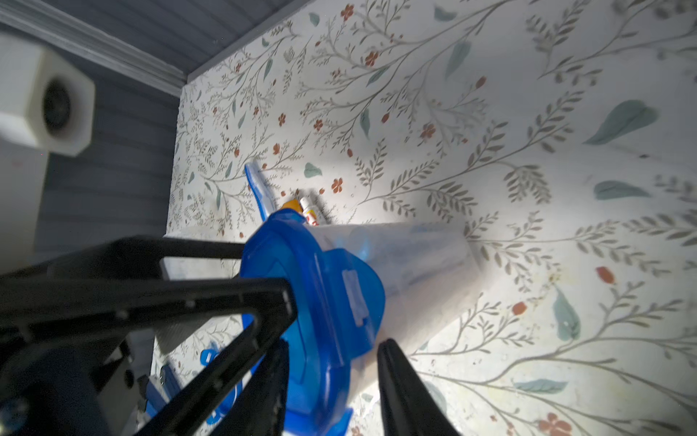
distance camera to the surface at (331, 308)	8.5 centimetres
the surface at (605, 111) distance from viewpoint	15.6 centimetres
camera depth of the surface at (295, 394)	9.3 centimetres
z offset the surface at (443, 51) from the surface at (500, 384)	4.3 centimetres
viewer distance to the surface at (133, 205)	58.2 centimetres
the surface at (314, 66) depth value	31.9 centimetres
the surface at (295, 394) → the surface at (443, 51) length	26.3 centimetres
